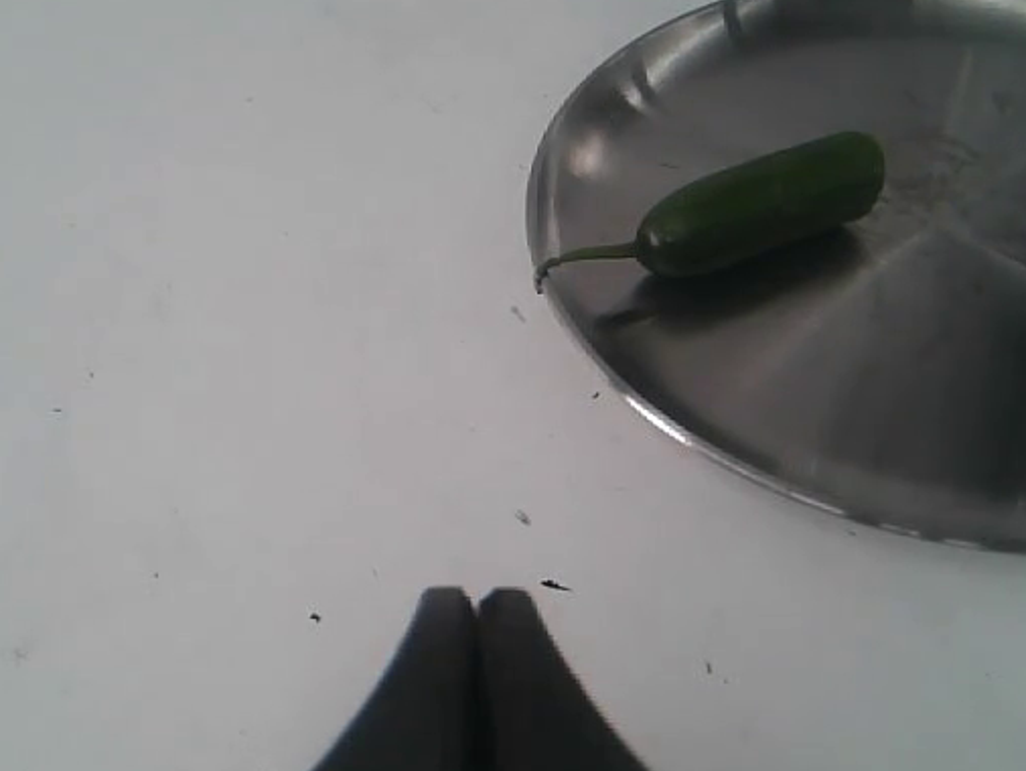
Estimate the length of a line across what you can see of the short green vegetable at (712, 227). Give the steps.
Physical span ≈ 2.7 cm
Edges: (696, 181), (727, 267)
Span in the image = √((727 - 696)² + (267 - 181)²) = 91 px
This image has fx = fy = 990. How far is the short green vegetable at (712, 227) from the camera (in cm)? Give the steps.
Depth = focal length × physical span / span in the image = 990 × 2.7 / 91 = 29.4 cm
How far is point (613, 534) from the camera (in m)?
0.25
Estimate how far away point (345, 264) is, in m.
0.33
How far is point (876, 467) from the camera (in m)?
0.25
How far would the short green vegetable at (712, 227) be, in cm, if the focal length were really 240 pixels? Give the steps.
Depth = focal length × physical span / span in the image = 240 × 2.7 / 91 = 7.1 cm
